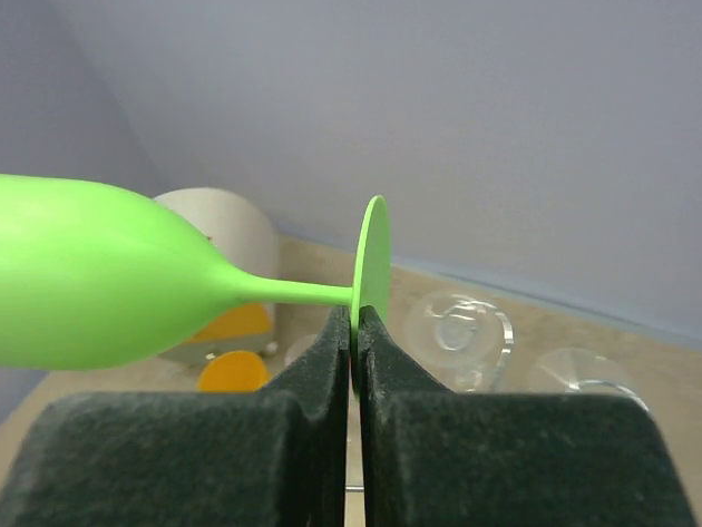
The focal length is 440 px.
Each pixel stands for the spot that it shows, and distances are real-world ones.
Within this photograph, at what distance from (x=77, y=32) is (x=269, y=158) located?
1.313ft

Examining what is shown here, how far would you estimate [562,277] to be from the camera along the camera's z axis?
2.158 ft

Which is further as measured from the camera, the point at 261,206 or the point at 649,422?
the point at 261,206

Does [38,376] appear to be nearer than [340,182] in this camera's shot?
No

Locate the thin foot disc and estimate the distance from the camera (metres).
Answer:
(374,257), 0.166 metres

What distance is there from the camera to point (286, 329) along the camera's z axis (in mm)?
770

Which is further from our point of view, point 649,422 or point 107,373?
point 107,373

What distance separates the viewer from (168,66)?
0.73 metres

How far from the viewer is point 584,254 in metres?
0.61

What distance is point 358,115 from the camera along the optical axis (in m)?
0.62

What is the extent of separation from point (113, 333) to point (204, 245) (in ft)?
0.15

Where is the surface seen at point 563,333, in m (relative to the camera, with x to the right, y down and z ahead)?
(0.323, 0.107, 0.655)

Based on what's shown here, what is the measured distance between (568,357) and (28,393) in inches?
37.54

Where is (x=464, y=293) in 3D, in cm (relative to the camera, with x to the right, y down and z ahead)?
(19.2, 5.1, 74.0)

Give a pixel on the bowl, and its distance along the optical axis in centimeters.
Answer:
[95, 291], 14.9 centimeters

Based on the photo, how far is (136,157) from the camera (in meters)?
0.93

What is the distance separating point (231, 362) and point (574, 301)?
0.52 m

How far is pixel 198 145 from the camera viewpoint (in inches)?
33.82

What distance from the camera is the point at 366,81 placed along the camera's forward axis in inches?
22.61
